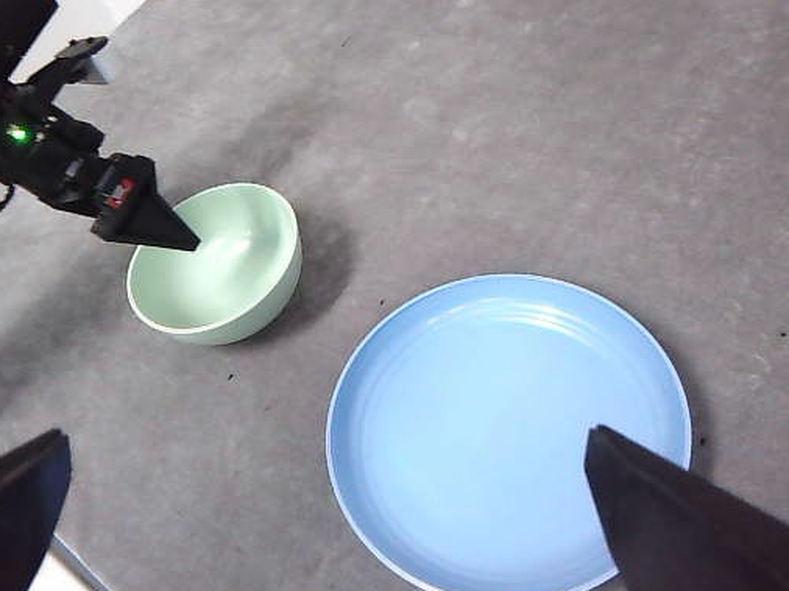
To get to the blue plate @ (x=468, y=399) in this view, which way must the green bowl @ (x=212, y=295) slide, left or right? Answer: right
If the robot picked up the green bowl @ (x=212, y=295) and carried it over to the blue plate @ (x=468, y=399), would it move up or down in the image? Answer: down
